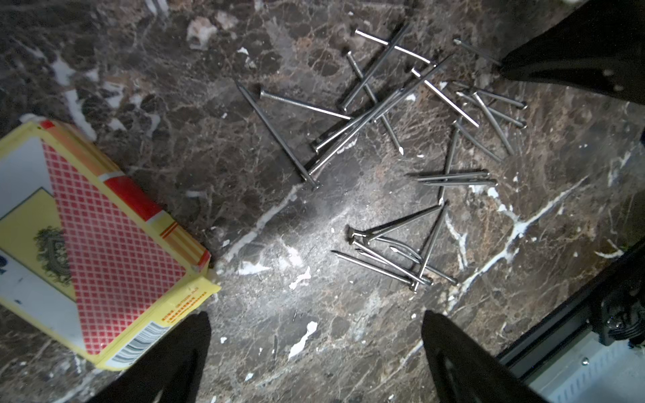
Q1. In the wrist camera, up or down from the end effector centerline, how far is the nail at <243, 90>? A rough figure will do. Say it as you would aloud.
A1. up by three inches

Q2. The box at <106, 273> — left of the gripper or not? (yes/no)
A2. yes

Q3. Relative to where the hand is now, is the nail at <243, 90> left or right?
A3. left

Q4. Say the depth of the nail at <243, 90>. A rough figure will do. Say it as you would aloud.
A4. five inches

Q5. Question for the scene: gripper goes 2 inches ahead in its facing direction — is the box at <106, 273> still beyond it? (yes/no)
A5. no

